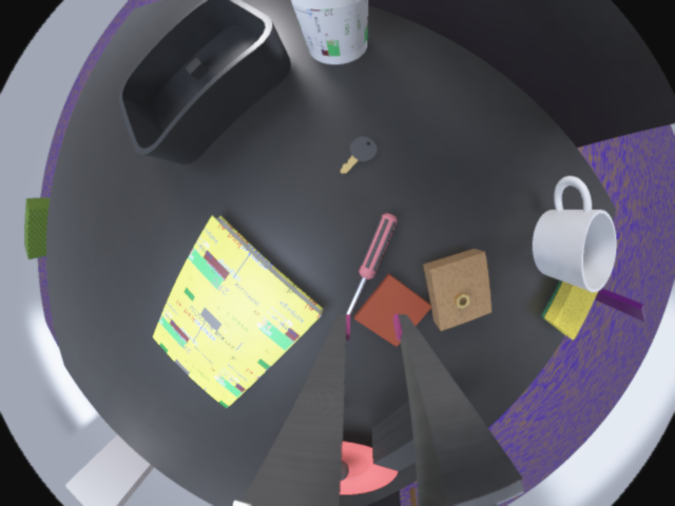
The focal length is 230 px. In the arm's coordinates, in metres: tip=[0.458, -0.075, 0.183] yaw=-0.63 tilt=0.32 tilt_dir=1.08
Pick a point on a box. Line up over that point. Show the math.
Box: pixel (457, 280)
Spot straight below the gripper: (367, 278)
Offset right in the picture ≈ 0.083 m
Offset up in the picture ≈ 0.003 m
Picture right, in the arm's axes = (cos(yaw), sin(yaw)) = (cos(-0.63), sin(-0.63)) = (0.808, -0.589)
Picture up, in the arm's axes = (-sin(yaw), cos(yaw)) = (0.589, 0.808)
Move = offset right × picture right + offset up × picture up = 0.083 × (0.808, -0.589) + 0.003 × (0.589, 0.808) = (0.069, -0.046) m
New position = tip + move = (0.458, -0.075) + (0.069, -0.046) = (0.527, -0.121) m
Length of the move = √(0.069² + (-0.046)²) = 0.083 m
Lined up before the move (within 0.02 m)? 0.083 ≥ 0.02, so no
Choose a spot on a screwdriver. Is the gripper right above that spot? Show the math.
Screwdriver: pixel (374, 252)
Spot straight below the gripper: (367, 278)
Offset right in the picture ≈ 0.006 m
Offset up in the picture ≈ 0.028 m
Picture right, in the arm's axes = (cos(yaw), sin(yaw)) = (cos(-0.63), sin(-0.63)) = (0.808, -0.589)
Picture up, in the arm's axes = (-sin(yaw), cos(yaw)) = (0.589, 0.808)
Move = offset right × picture right + offset up × picture up = 0.006 × (0.808, -0.589) + 0.028 × (0.589, 0.808) = (0.021, 0.019) m
New position = tip + move = (0.458, -0.075) + (0.021, 0.019) = (0.479, -0.056) m
Length of the move = √(0.021² + 0.019²) = 0.028 m
Lined up (within 0.02 m)? 0.028 ≥ 0.02, so no
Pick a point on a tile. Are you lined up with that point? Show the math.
Tile: pixel (388, 305)
Spot straight below the gripper: (367, 278)
Offset right in the picture ≈ 0.021 m
Offset up in the picture ≈ -0.025 m
Picture right, in the arm's axes = (cos(yaw), sin(yaw)) = (cos(-0.63), sin(-0.63)) = (0.808, -0.589)
Picture up, in the arm's axes = (-sin(yaw), cos(yaw)) = (0.589, 0.808)
Move = offset right × picture right + offset up × picture up = 0.021 × (0.808, -0.589) + (-0.025) × (0.589, 0.808) = (0.002, -0.033) m
New position = tip + move = (0.458, -0.075) + (0.002, -0.033) = (0.460, -0.108) m
Length of the move = √(0.002² + (-0.033)²) = 0.033 m
Lined up (within 0.02 m)? 0.033 ≥ 0.02, so no
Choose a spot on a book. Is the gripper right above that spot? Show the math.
Book: pixel (231, 314)
Spot straight below the gripper: (367, 278)
Offset right in the picture ≈ -0.143 m
Offset up in the picture ≈ -0.043 m
Picture right, in the arm's axes = (cos(yaw), sin(yaw)) = (cos(-0.63), sin(-0.63)) = (0.808, -0.589)
Picture up, in the arm's axes = (-sin(yaw), cos(yaw)) = (0.589, 0.808)
Move = offset right × picture right + offset up × picture up = -0.143 × (0.808, -0.589) + (-0.043) × (0.589, 0.808) = (-0.141, 0.049) m
New position = tip + move = (0.458, -0.075) + (-0.141, 0.049) = (0.317, -0.026) m
Length of the move = √((-0.141)² + 0.049²) = 0.149 m
Lined up (within 0.02 m)? 0.149 ≥ 0.02, so no
